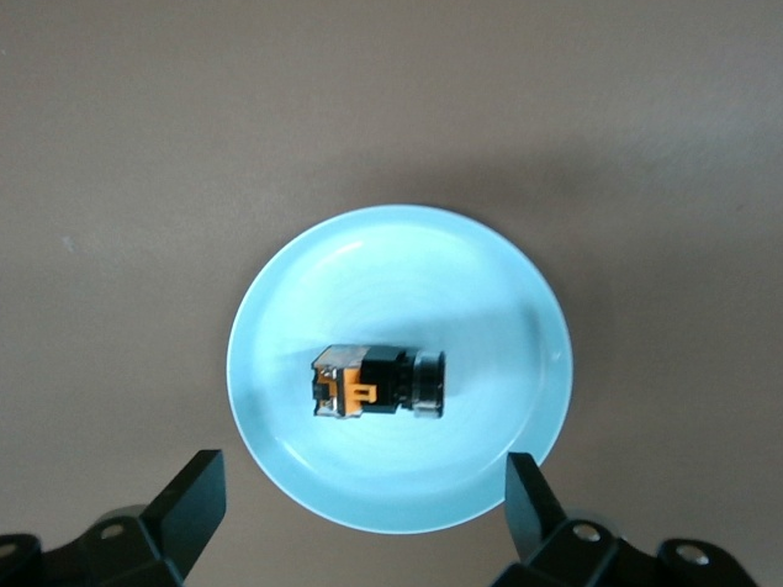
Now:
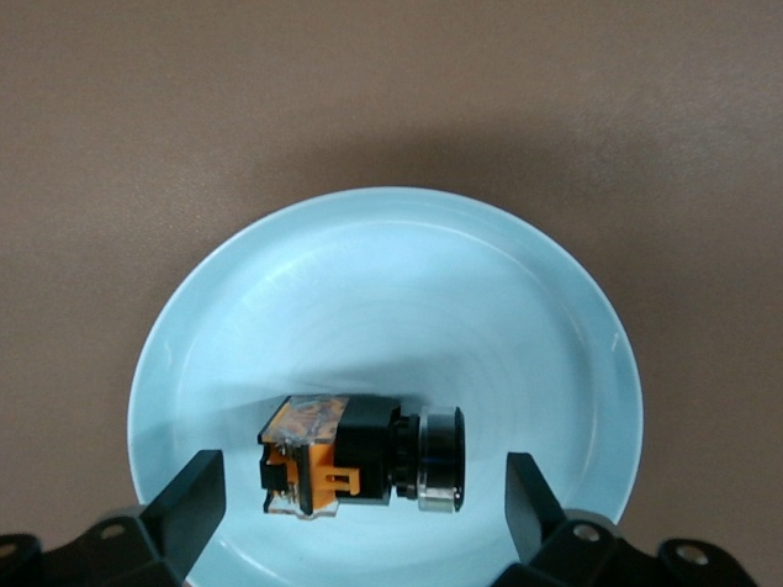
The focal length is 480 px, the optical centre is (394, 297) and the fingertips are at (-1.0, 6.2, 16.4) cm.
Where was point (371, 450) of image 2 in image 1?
[383, 374]
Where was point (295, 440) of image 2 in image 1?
[334, 367]
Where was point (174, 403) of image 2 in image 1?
[256, 350]
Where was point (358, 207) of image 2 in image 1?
[378, 218]
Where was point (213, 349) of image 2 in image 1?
[281, 313]
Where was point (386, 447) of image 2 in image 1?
[393, 373]
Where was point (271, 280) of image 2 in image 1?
[320, 267]
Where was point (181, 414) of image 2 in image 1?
[260, 358]
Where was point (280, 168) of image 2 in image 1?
[327, 191]
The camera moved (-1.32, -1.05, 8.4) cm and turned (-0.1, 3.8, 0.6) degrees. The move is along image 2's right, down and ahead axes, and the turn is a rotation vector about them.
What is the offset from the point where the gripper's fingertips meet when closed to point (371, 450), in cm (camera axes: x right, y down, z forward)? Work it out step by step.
Match in image 1: (383, 374)
Lens distortion: small
Without the rotation = (383, 374) rotated by (0.1, -3.8, -0.6) degrees = (352, 374)
Parallax in y = 374 - 450 = -76 px
Pixels from centre = 374 - 297 = 77 px
Depth = (focal length · move down - pixels from centre · move ahead) / parallax = (480 · (-1.05) - 77 · 8.4) / (-76) = (-504 - 646.8) / (-76) = -1150.8 / (-76) = 15.1 cm
Right of the camera = (x - centre x) · depth / focal length = (371 - 394) · 15.1 / 480 = -0.7 cm
Down from the camera = (y - centre y) · depth / focal length = (450 - 297) · 15.1 / 480 = 4.8 cm
Offset = (right, down, depth) - fingertips = (-0.7, 4.8, 15.1) - (-1.0, 6.2, 16.4) = (0.3, -1.4, -1.3) cm
If I closed now, would that point be between the fingertips? maybe
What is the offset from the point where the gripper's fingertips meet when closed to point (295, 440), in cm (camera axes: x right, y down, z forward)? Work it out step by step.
Match in image 1: (334, 367)
Lens distortion: small
Without the rotation = (334, 367) rotated by (0.1, -3.8, -0.6) degrees = (302, 368)
Parallax in y = 368 - 440 = -72 px
Pixels from centre = 368 - 297 = 71 px
Depth = (focal length · move down - pixels from centre · move ahead) / parallax = (480 · (-1.05) - 71 · 8.4) / (-72) = (-504 - 596.4) / (-72) = -1100.4 / (-72) = 15.3 cm
Right of the camera = (x - centre x) · depth / focal length = (295 - 394) · 15.3 / 480 = -3.2 cm
Down from the camera = (y - centre y) · depth / focal length = (440 - 297) · 15.3 / 480 = 4.6 cm
Offset = (right, down, depth) - fingertips = (-3.2, 4.6, 15.3) - (-1.0, 6.2, 16.4) = (-2.2, -1.6, -1.1) cm
If I closed now, would that point be between the fingertips? maybe
